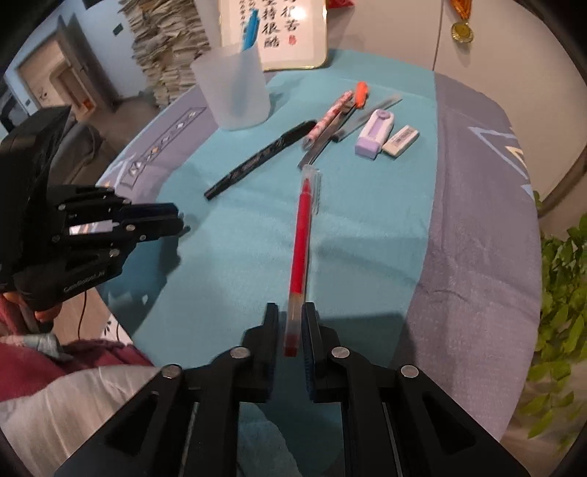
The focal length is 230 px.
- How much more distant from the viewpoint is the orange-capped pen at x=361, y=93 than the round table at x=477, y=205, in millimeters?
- ~70 millimeters
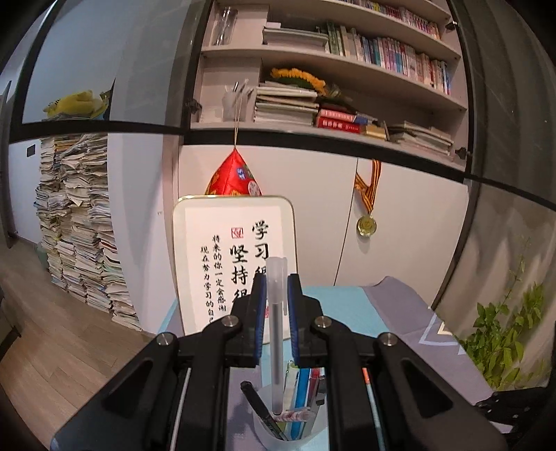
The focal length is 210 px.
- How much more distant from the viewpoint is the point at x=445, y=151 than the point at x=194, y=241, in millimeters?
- ~359 millimeters
